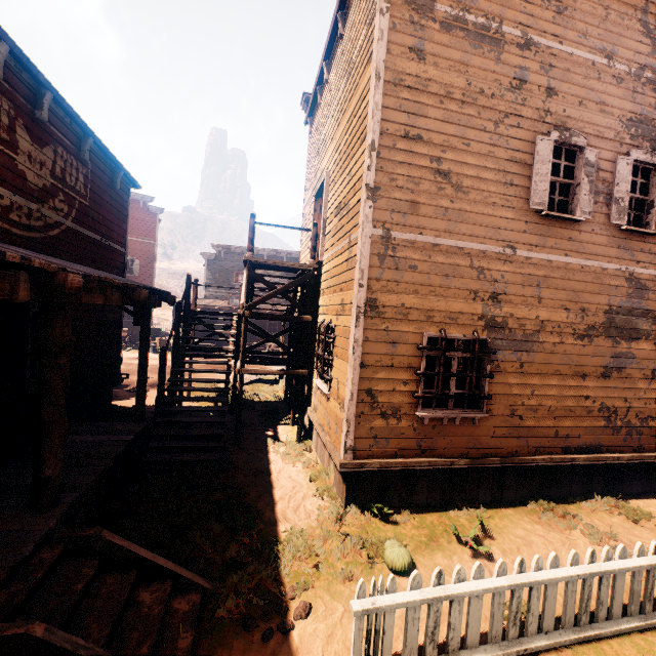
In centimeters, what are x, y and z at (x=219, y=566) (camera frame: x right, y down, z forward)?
(-146, 322, 443)

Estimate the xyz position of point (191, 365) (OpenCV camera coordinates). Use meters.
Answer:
(-5.00, 1.37, 11.99)

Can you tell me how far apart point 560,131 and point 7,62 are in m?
9.52

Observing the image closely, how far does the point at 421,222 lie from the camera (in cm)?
584

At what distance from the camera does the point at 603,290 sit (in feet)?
22.4

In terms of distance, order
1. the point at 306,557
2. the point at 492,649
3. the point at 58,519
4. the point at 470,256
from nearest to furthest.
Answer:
1. the point at 492,649
2. the point at 58,519
3. the point at 306,557
4. the point at 470,256

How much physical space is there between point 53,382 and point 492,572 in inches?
247

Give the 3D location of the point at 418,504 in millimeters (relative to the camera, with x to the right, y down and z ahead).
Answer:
(1720, 3352, 6219)

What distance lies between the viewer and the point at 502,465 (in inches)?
260

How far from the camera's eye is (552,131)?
20.7ft

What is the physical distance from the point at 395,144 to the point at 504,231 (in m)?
2.64

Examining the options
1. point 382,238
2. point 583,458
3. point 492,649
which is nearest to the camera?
point 492,649

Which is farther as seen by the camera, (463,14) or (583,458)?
(583,458)

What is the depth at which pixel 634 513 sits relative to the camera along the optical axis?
6.58 m

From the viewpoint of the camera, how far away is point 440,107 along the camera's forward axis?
5.81 meters

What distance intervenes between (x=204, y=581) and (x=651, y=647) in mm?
5175

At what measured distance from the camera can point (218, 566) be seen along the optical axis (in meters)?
4.43

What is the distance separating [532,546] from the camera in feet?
17.6

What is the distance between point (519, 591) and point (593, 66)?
30.1 ft

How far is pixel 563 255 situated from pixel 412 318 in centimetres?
350

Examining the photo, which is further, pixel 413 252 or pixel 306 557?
pixel 413 252

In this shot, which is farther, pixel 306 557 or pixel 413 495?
pixel 413 495

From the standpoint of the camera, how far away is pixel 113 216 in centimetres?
912
